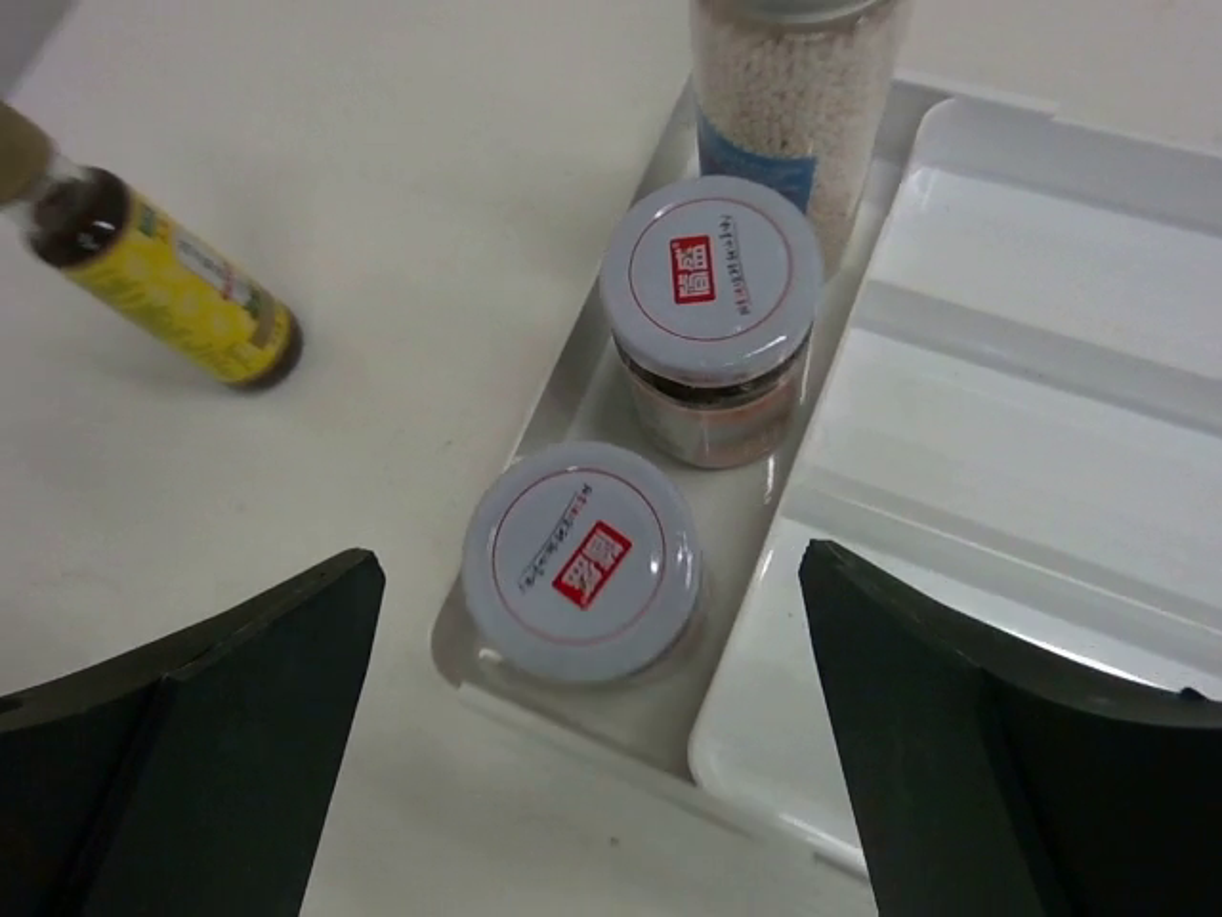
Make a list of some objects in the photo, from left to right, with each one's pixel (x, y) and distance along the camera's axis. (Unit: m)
1. yellow labeled bottle: [86, 224], 0.233 m
2. clear grain jar: [583, 562], 0.189 m
3. clear grain jar: [711, 285], 0.205 m
4. clear grain jar: [791, 94], 0.199 m
5. white plastic tray: [1018, 417], 0.275 m

